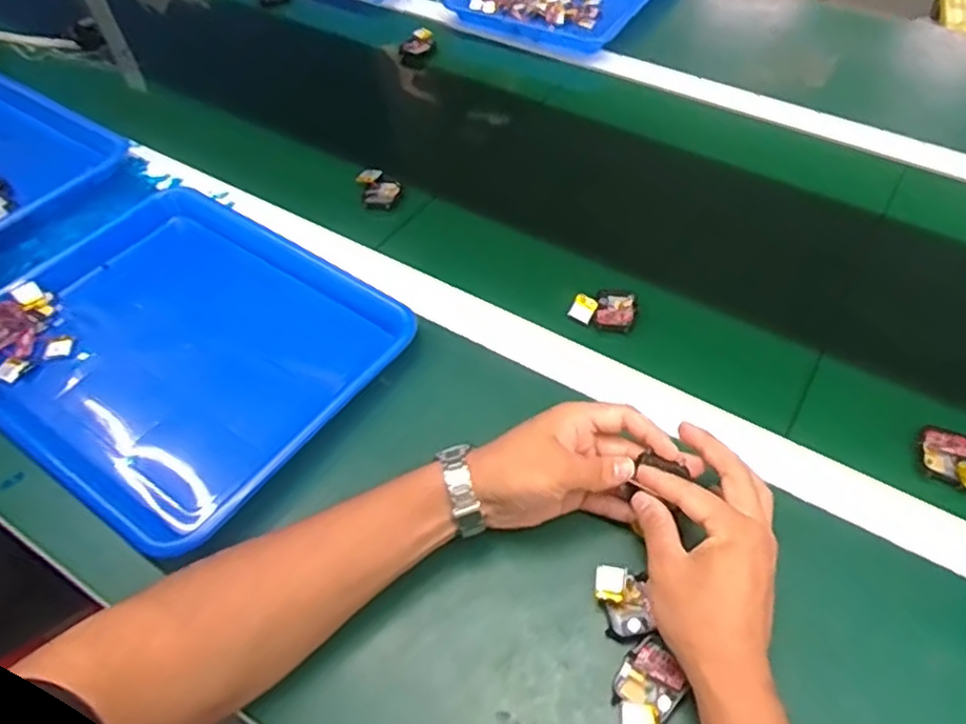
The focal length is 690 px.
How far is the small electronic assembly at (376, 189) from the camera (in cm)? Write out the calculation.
Endpoints: (357, 184), (400, 184)
Physical size ~ 4.4 cm
Apparent size = 400 - 357 = 43 px
Depth = focal length * physical size / apparent size = 690 * 4.4 / 43 = 70.6 cm
